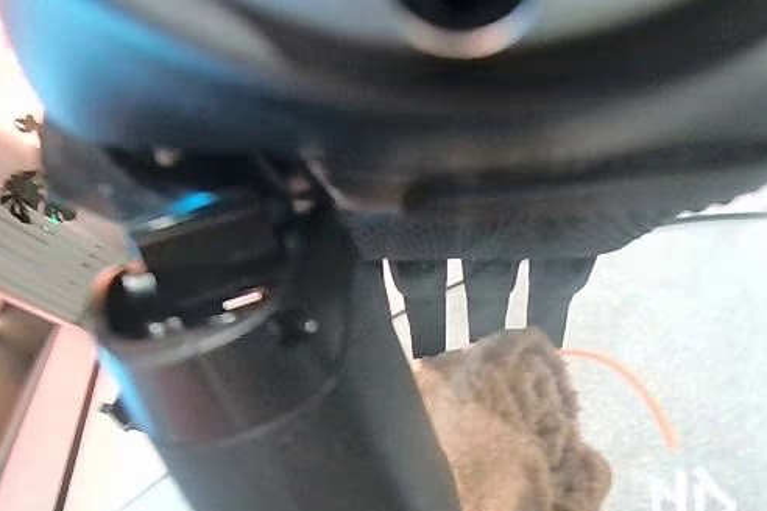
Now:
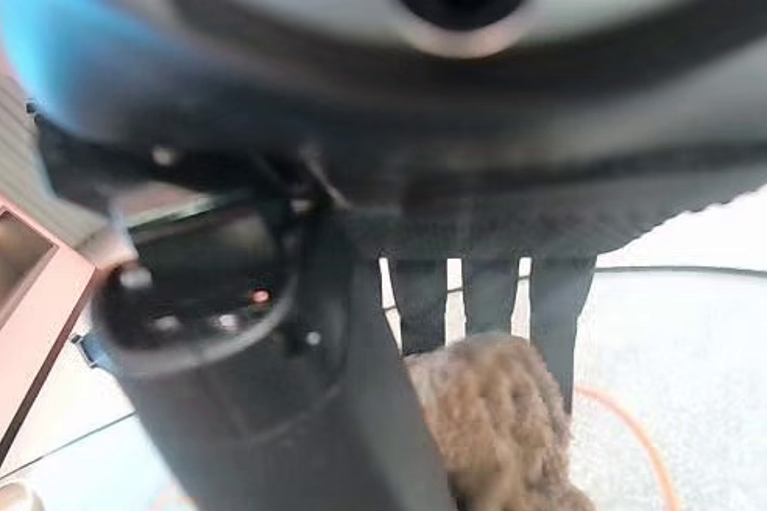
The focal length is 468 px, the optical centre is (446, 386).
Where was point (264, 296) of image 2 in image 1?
moved
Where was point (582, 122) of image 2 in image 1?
on the gripper
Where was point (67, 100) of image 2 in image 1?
on the gripper
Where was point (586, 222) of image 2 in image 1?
on the gripper
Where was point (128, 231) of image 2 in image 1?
on the gripper
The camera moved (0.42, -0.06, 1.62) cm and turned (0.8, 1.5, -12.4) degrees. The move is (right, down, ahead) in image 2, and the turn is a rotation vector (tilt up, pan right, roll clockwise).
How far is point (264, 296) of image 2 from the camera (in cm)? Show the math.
Match in image 1: it moved, so can't triangulate
Estimated depth ≈ 5.1 cm
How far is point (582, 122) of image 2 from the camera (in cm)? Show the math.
Match in image 1: it moves with the camera, so can't triangulate
Estimated depth ≈ 4.6 cm
